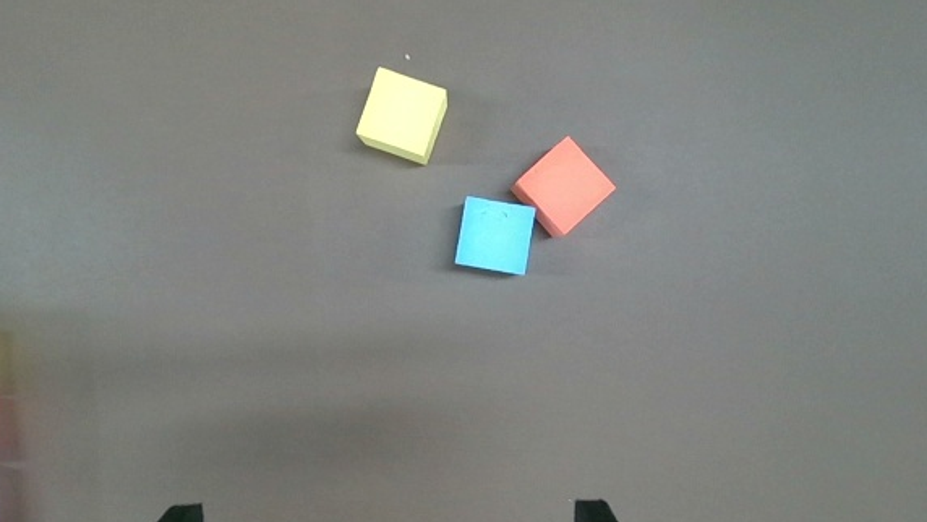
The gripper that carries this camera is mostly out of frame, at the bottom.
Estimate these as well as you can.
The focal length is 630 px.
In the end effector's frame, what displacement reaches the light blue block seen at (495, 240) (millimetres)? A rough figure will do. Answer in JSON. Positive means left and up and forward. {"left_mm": -69, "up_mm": 53, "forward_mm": 384}
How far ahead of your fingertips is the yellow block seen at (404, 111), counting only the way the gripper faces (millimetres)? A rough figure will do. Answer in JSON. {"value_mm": 394}
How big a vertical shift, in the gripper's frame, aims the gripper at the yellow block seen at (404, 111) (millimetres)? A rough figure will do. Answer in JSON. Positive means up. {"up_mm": 164}
